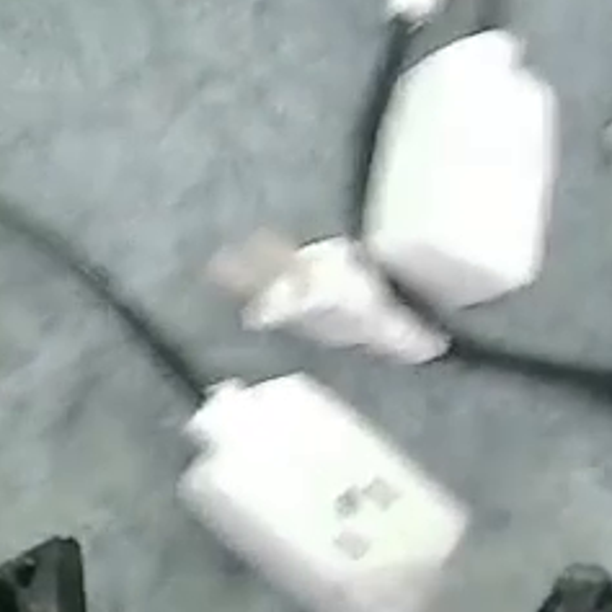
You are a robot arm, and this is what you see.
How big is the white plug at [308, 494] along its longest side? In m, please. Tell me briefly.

In real life, the white plug at [308, 494] is about 0.056 m long.

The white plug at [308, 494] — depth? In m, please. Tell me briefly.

Measured from the camera, the white plug at [308, 494] is 0.211 m away.

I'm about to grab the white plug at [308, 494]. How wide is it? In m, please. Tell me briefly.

The white plug at [308, 494] is roughly 0.035 m across.

